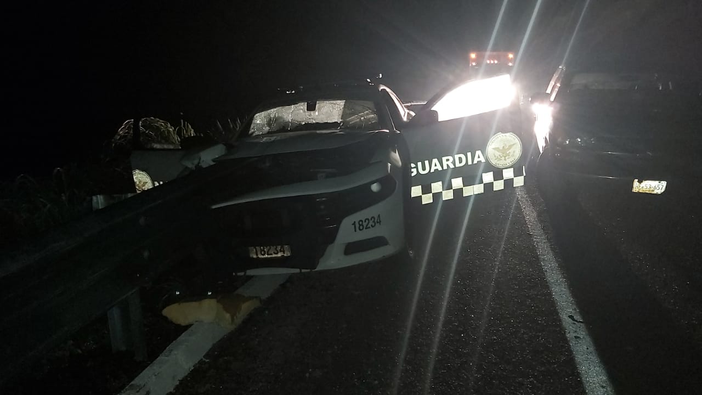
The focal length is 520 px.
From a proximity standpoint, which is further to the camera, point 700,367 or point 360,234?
point 360,234

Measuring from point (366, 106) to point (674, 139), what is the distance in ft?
12.4

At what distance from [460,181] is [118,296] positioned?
3680mm

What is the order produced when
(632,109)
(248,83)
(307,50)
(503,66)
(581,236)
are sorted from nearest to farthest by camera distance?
1. (581,236)
2. (632,109)
3. (503,66)
4. (248,83)
5. (307,50)

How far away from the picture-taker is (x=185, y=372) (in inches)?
129

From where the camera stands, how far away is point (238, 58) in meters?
27.4

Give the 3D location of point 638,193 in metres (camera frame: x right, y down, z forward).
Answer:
(3.99, -0.05, 7.25)

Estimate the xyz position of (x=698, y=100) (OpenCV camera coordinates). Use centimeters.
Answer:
(464, -129, 698)

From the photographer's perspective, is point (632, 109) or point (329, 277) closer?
point (329, 277)

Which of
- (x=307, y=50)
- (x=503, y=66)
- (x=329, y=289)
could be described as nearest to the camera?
(x=329, y=289)

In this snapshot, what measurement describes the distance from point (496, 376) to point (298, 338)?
1.37 m

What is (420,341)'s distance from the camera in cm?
356

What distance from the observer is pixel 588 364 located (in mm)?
3164

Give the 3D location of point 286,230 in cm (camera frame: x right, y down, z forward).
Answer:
(-50, 25, 405)

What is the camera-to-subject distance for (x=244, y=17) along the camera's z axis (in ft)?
95.3

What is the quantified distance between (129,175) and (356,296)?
428 centimetres

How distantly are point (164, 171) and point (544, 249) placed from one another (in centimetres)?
381

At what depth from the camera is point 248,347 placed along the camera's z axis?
360 centimetres

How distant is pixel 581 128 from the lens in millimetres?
6816

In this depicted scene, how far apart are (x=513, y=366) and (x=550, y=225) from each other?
3150 mm

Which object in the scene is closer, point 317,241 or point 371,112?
point 317,241

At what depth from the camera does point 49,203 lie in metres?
5.70

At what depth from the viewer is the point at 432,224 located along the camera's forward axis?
6078 millimetres
